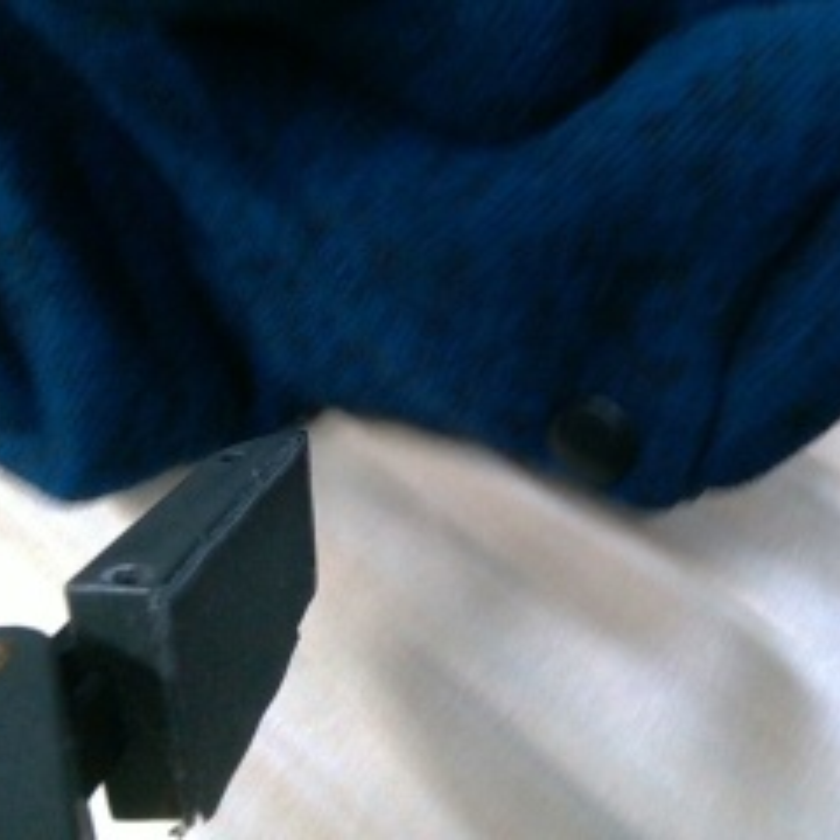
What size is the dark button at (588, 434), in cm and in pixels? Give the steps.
Physical size ~ 1.2 cm
Opposite edges: (563, 409), (625, 471)
Apparent size = sqrt((625 - 563)**2 + (471 - 409)**2) = 88 px
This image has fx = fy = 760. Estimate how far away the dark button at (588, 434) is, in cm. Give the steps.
Distance from the camera = focal length * physical size / apparent size = 760 * 1.2 / 88 = 10.4 cm
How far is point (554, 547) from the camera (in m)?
0.128
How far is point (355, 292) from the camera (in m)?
0.103
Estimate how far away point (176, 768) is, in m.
0.065
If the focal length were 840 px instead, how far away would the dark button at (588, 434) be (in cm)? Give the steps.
Distance from the camera = focal length * physical size / apparent size = 840 * 1.2 / 88 = 11.5 cm
